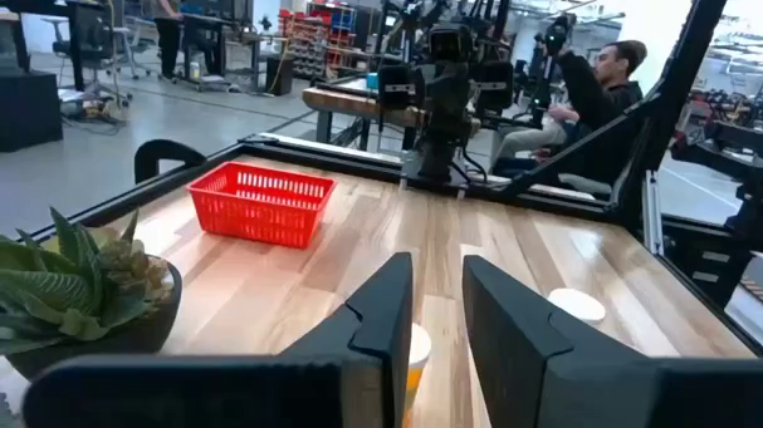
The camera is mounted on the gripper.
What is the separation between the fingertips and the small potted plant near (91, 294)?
22.2 cm.

